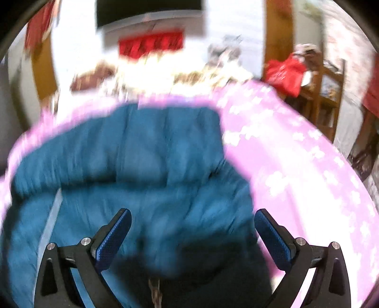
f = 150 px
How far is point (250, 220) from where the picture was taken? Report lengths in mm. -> 147 mm or so.
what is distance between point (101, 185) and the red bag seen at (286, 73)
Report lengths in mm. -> Looks like 1172 mm.
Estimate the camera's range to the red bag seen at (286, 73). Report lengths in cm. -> 69.5 cm, roughly.
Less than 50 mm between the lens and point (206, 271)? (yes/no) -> No
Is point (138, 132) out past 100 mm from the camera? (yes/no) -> Yes
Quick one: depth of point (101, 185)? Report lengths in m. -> Roughly 0.183 m from the viewpoint.
